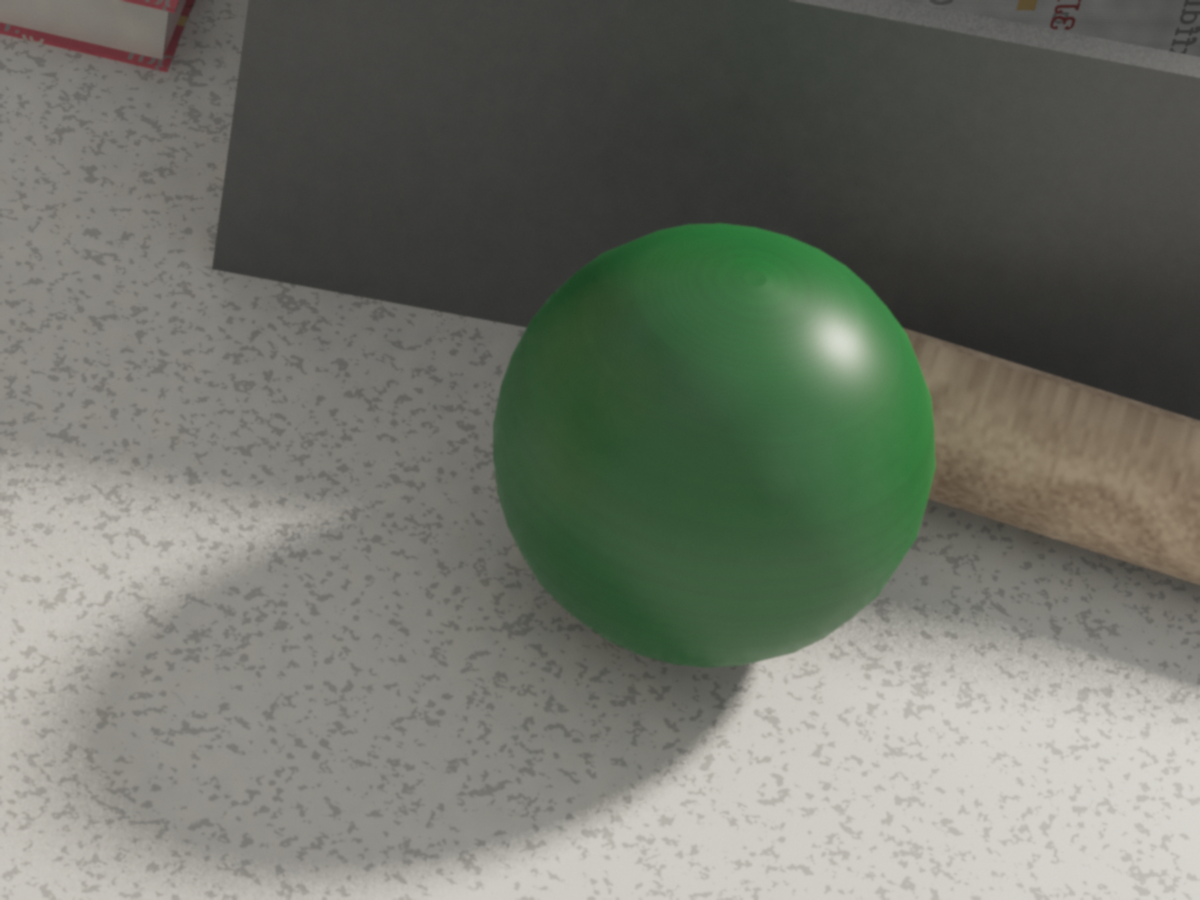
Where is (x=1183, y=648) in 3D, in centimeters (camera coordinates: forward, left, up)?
(70.4, -9.2, -3.1)

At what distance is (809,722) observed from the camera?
67.9 cm

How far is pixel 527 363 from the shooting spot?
2.157 feet

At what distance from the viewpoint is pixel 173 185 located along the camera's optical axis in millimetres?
747

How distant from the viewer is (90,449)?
69.7cm

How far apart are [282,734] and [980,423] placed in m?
0.124

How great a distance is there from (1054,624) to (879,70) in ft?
0.301

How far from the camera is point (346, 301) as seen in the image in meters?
0.733

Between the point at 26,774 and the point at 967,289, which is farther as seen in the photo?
the point at 967,289

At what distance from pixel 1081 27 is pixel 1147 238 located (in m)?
0.099

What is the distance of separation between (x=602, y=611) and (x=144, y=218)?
12.9cm

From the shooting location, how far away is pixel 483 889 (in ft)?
2.109

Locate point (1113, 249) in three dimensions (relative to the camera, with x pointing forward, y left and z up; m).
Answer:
(0.713, -0.082, 0.032)

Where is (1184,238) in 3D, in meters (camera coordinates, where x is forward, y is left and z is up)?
(0.710, -0.093, 0.034)

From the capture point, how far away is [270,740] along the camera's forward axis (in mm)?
658

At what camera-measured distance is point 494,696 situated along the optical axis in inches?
26.45

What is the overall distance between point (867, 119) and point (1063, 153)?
0.031 metres

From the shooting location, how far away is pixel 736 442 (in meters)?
0.638

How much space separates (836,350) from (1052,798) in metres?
0.081

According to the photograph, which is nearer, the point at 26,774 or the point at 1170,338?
the point at 26,774
